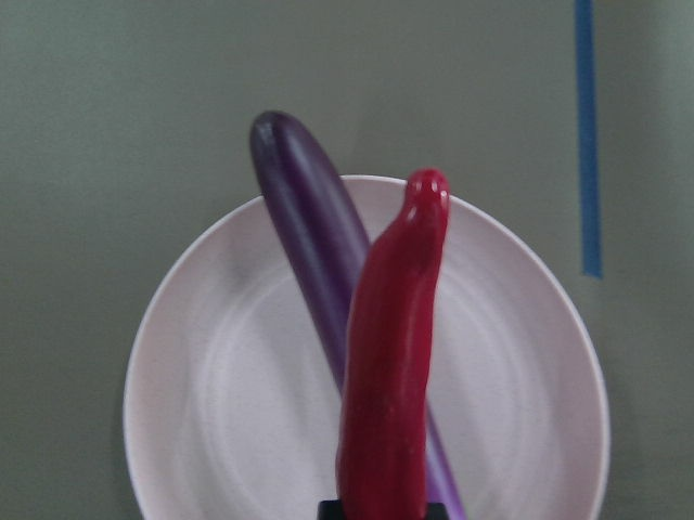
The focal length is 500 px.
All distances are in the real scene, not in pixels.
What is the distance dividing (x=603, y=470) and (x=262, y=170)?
8.22 inches

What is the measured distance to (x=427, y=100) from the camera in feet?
0.978

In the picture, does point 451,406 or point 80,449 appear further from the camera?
point 80,449

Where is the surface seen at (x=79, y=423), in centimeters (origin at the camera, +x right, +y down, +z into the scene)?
(-14.9, 8.9, 28.1)

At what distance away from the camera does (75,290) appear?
297 mm

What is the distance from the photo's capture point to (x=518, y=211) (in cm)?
27.8

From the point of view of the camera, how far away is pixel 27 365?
29.1cm

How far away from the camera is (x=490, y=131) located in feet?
0.951

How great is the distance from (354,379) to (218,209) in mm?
180

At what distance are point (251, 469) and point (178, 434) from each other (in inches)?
1.64

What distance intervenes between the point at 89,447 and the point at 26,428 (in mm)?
40

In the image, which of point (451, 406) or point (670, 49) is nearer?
point (451, 406)

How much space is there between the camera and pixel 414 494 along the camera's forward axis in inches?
5.52

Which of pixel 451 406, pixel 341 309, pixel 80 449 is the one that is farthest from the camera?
pixel 80 449

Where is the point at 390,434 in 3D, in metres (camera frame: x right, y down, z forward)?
(0.012, 0.048, 0.142)

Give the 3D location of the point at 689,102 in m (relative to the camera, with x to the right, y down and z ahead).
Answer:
(0.191, -0.090, 0.280)

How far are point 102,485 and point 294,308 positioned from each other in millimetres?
142

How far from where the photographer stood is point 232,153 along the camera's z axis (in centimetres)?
30.4

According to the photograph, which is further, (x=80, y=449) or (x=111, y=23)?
(x=111, y=23)

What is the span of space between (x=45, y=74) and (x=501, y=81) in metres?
0.292

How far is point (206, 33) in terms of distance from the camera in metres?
0.324

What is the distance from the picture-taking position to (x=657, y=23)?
29.2 centimetres

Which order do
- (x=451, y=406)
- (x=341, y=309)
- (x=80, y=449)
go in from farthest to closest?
(x=80, y=449)
(x=451, y=406)
(x=341, y=309)
